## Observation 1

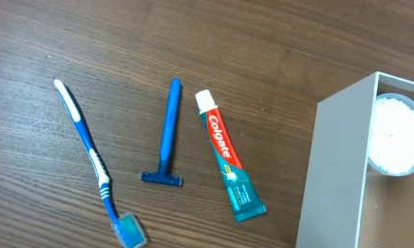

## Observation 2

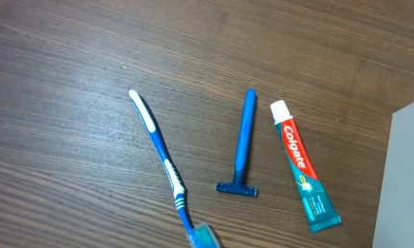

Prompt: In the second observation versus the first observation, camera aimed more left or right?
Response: left

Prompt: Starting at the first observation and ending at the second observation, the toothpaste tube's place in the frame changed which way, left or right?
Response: right

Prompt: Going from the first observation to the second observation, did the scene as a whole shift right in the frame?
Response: yes

